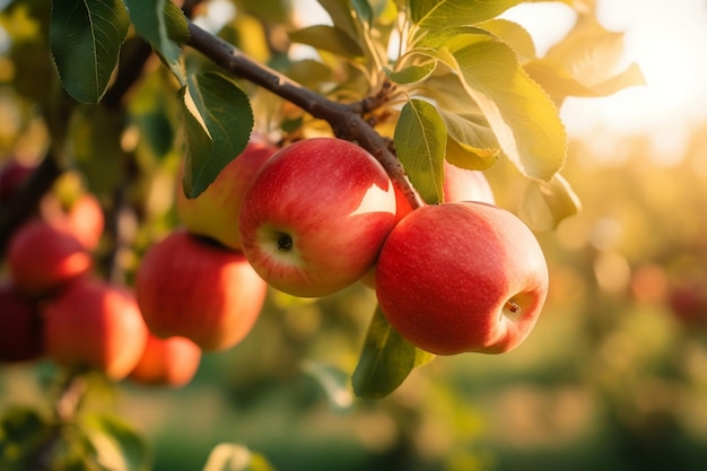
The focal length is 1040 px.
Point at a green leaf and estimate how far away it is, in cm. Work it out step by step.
Location: (511, 104)
Opposite edges: (462, 37), (558, 171)
Apparent span = √((558 - 462)² + (171 - 37)²) = 165 px
Real span ≈ 7.6 cm
Depth = focal length · real span / apparent span = 1040 · 7.6 / 165 = 47.9 cm
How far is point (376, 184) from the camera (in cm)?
49.4
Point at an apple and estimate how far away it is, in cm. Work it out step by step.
Location: (461, 279)
Opposite edges: (377, 272), (547, 286)
Apparent span = √((547 - 377)² + (286 - 272)²) = 171 px
Real span ≈ 7.7 cm
Depth = focal length · real span / apparent span = 1040 · 7.7 / 171 = 46.8 cm
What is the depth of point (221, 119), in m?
0.50
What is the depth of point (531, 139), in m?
0.48
